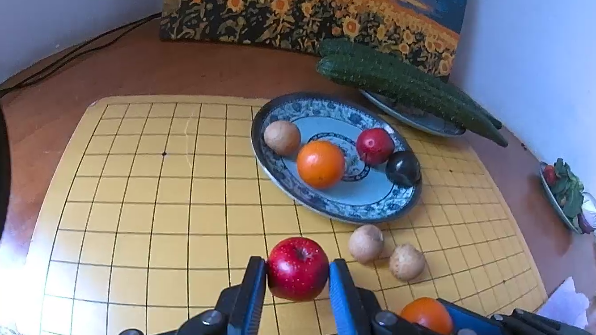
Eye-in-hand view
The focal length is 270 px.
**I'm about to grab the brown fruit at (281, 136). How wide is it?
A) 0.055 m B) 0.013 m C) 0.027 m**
C)

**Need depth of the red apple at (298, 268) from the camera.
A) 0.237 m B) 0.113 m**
B)

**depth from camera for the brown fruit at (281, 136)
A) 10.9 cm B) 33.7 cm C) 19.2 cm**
C)

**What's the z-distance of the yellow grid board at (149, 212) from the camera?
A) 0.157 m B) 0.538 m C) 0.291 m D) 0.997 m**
A)

